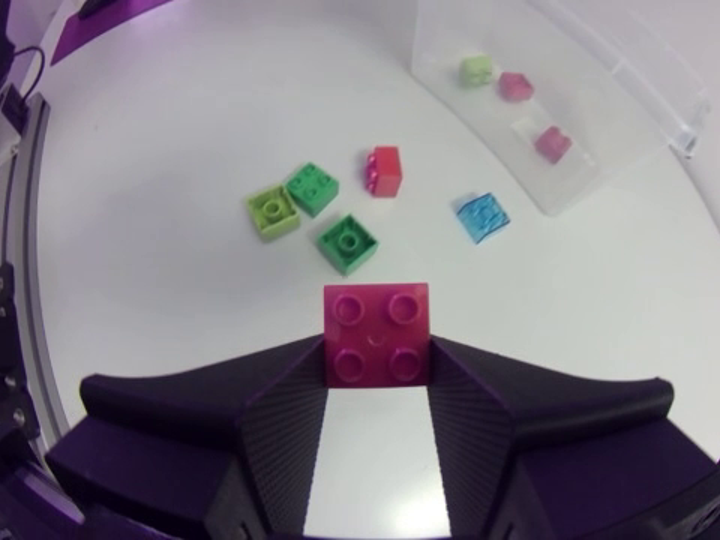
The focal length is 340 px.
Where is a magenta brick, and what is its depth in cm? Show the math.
Position in the image: (377, 326)
Opposite edges: (324, 337), (429, 334)
Apparent size = √((429 - 324)² + (337 - 334)²) = 105 px
True size ≈ 3.1 cm
Depth = focal length · true size / apparent size = 340 · 3.1 / 105 = 10.0 cm
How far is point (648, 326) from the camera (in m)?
0.281
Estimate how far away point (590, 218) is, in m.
0.316
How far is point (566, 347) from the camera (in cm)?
25.9
